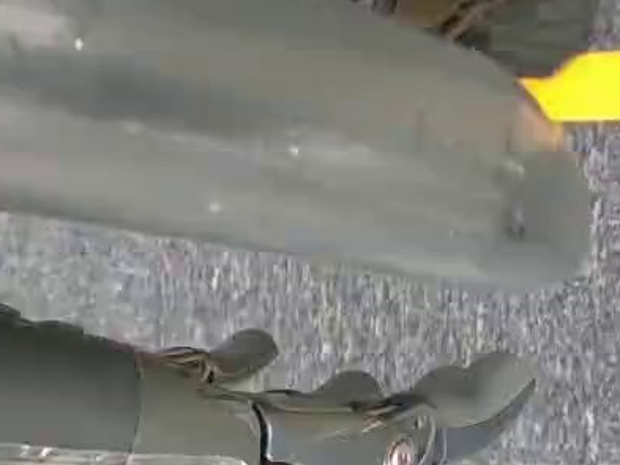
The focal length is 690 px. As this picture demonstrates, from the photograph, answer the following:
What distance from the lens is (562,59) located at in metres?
0.593

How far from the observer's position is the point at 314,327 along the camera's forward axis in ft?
2.385

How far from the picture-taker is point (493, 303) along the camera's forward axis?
64.4 centimetres

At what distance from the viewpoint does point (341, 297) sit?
71.2 cm

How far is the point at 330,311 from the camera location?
2.353 feet

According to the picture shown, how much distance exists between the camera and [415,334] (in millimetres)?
680

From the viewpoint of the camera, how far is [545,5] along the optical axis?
594 millimetres

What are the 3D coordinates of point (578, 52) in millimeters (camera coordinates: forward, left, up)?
(589, -240, 161)

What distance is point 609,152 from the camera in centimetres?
58.9

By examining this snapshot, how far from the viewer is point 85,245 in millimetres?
847
